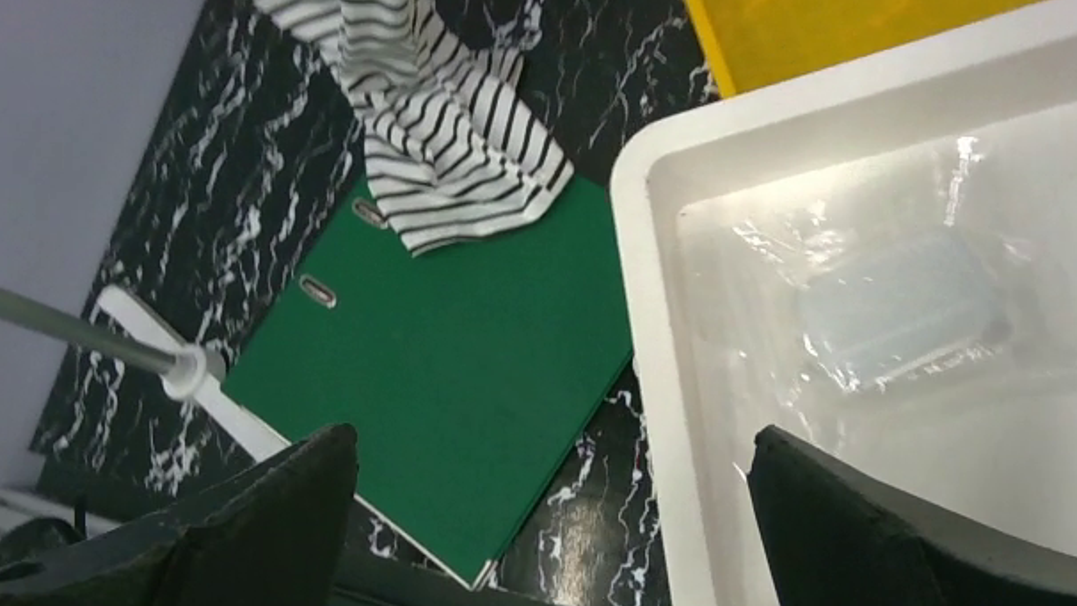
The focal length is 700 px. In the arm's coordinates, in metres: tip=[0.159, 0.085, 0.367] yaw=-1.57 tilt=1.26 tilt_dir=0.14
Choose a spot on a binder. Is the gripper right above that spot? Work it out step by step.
Binder: pixel (470, 358)
Where the gripper would land: (666, 501)
Gap right in the picture ~ -0.209 m
Gap up in the picture ~ 0.155 m
Picture right, in the arm's axes = (cos(yaw), sin(yaw)) = (cos(-1.57), sin(-1.57)) = (0.001, -1.000)
Picture up, in the arm's axes = (-sin(yaw), cos(yaw)) = (1.000, 0.001)
Move = gap right * picture right + gap up * picture up = -0.209 * (0.001, -1.000) + 0.155 * (1.000, 0.001) = (0.155, 0.209) m
New position = tip + move = (0.159, 0.085) + (0.155, 0.209) = (0.314, 0.294) m
Length of the move = sqrt(0.155**2 + 0.209**2) = 0.260 m
Lined up (within 0.02 m)? 0.260 >= 0.02, so no
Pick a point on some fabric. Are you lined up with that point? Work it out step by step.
Fabric: pixel (462, 164)
Where the gripper would land: (666, 501)
Gap right in the picture ~ -0.194 m
Gap up in the picture ~ 0.301 m
Picture right, in the arm's axes = (cos(yaw), sin(yaw)) = (cos(-1.57), sin(-1.57)) = (0.001, -1.000)
Picture up, in the arm's axes = (-sin(yaw), cos(yaw)) = (1.000, 0.001)
Move = gap right * picture right + gap up * picture up = -0.194 * (0.001, -1.000) + 0.301 * (1.000, 0.001) = (0.301, 0.194) m
New position = tip + move = (0.159, 0.085) + (0.301, 0.194) = (0.460, 0.279) m
Length of the move = sqrt(0.301**2 + 0.194**2) = 0.358 m
Lined up (within 0.02 m)? 0.358 >= 0.02, so no
